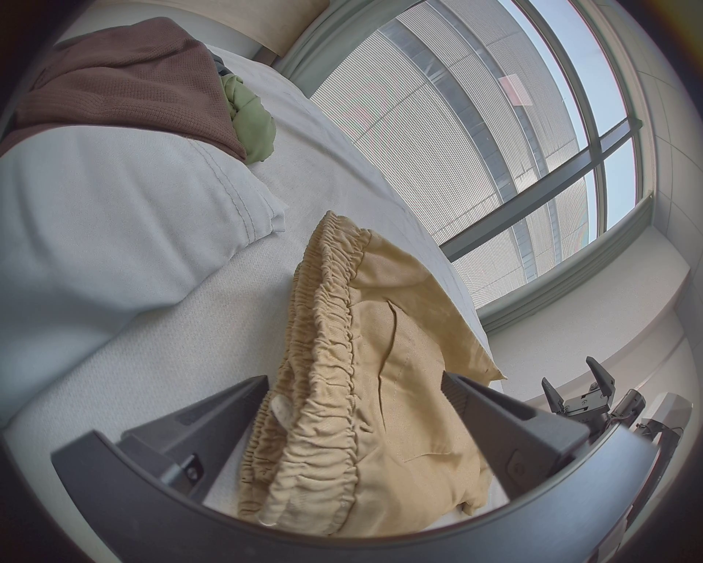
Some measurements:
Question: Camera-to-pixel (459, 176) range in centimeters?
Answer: about 101.6 cm

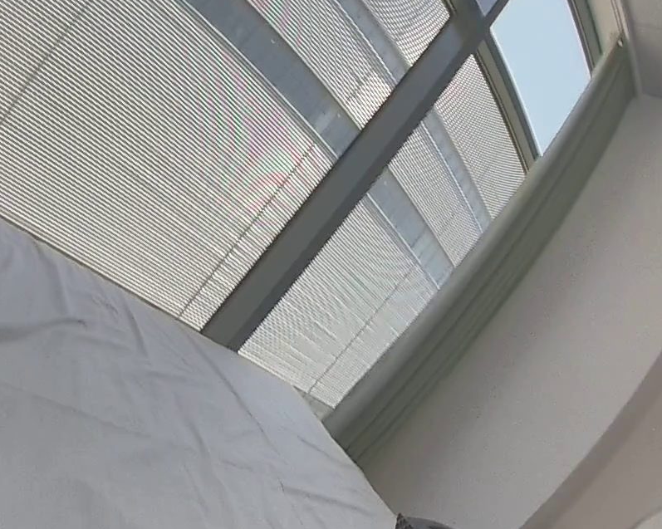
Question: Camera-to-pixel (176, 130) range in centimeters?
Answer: about 121.5 cm

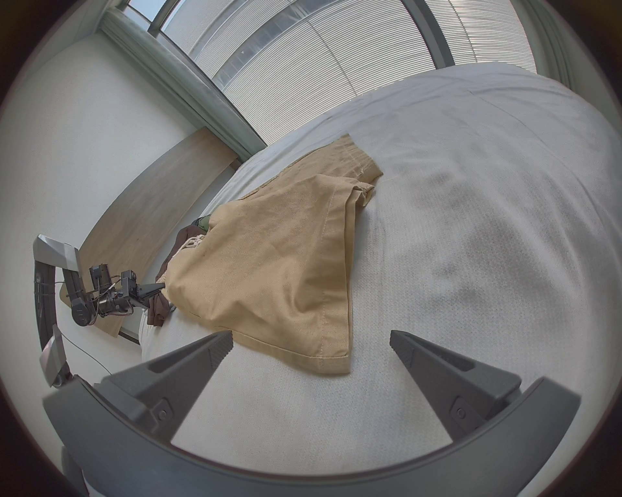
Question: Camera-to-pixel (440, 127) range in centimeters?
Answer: about 18.2 cm

